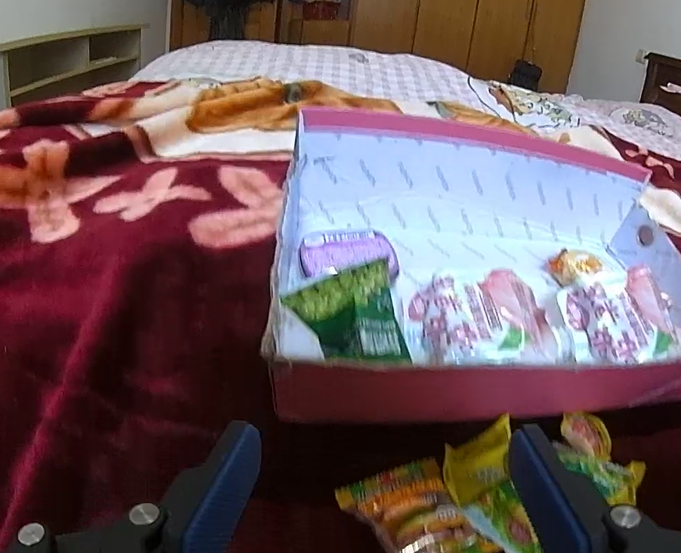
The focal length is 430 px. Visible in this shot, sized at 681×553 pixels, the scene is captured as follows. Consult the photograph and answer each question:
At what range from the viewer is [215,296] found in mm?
238

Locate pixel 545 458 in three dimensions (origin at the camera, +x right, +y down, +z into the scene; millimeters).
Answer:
(48, 42, 84)

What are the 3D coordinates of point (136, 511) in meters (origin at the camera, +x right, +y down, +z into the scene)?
(-0.042, 0.046, 0.068)

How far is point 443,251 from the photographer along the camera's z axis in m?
0.299

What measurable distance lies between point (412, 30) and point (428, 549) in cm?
297.5

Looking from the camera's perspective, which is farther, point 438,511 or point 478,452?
point 478,452

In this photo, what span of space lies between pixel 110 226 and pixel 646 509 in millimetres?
377

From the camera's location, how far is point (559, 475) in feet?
0.252

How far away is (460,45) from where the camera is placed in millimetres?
2530

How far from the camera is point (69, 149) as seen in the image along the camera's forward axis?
0.327 metres

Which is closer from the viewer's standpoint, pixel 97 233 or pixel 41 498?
pixel 41 498

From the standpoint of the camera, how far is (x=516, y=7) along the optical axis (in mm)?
2337

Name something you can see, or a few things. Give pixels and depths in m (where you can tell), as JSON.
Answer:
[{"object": "low shelf", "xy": [41, 68]}, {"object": "pink box", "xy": [490, 389], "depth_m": 0.174}, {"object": "clear orange-printed packet", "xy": [420, 544]}, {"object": "purple tin", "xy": [344, 254]}, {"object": "dark red flowered blanket", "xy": [54, 295], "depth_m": 0.209}, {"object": "small orange packet", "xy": [572, 264], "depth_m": 0.266}]

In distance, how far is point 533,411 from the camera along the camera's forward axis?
0.192m

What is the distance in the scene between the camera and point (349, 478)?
0.176 m

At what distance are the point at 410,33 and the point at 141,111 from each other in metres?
2.608

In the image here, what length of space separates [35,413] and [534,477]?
0.208m

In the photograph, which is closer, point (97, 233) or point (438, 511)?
point (438, 511)
